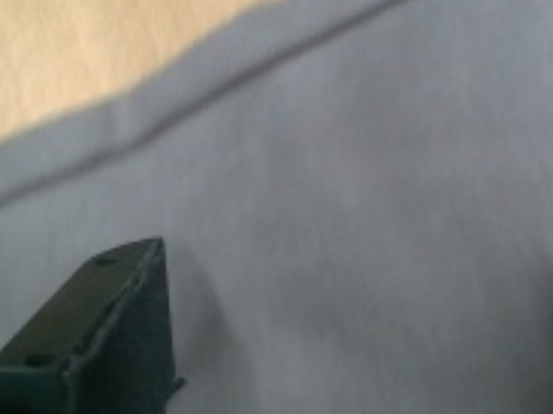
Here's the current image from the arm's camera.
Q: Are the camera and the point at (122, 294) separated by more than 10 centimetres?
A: no
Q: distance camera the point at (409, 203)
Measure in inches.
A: Looks like 5.8 inches.
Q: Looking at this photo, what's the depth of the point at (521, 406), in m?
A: It's 0.135 metres away.
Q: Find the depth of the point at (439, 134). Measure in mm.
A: The camera is 150 millimetres from the point at (439, 134).
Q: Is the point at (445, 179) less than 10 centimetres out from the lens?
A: no
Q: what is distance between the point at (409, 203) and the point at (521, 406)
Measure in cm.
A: ~5.0 centimetres
